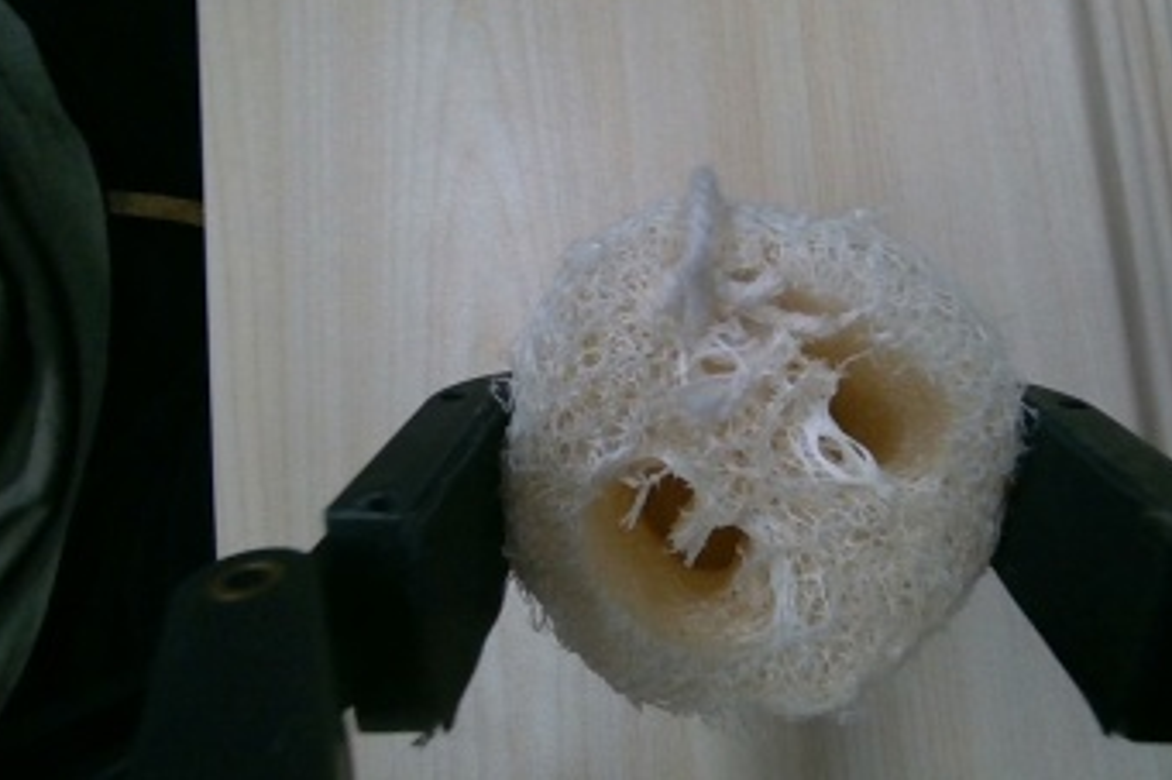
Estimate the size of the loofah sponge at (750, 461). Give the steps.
Real size: about 5.4 cm
Endpoints: (686, 710), (813, 221)
Size in the image = sqrt((813 - 686)^2 + (710 - 221)^2) = 505 px
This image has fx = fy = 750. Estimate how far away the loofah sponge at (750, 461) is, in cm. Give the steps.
Depth = focal length * real size / size in the image = 750 * 5.4 / 505 = 8.0 cm
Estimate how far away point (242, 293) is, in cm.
17.9
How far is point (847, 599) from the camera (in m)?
0.076
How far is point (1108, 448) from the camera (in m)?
0.076
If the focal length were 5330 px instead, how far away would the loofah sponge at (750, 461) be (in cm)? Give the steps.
Depth = focal length * real size / size in the image = 5330 * 5.4 / 505 = 57.0 cm
